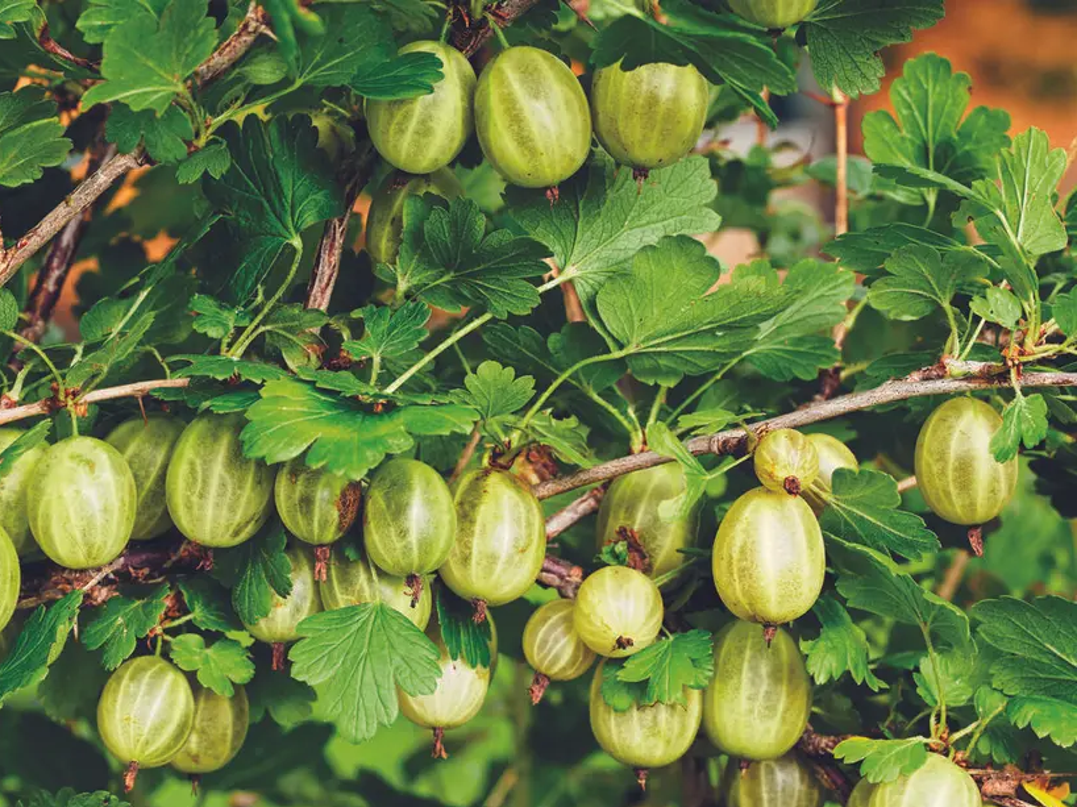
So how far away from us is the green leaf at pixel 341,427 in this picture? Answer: 297 millimetres
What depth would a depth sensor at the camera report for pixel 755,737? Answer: 340 millimetres
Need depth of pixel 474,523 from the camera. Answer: 324 millimetres
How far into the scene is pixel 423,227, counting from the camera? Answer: 329 millimetres
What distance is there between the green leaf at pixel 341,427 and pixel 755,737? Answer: 101 millimetres
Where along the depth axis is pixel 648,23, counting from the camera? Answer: 289 millimetres
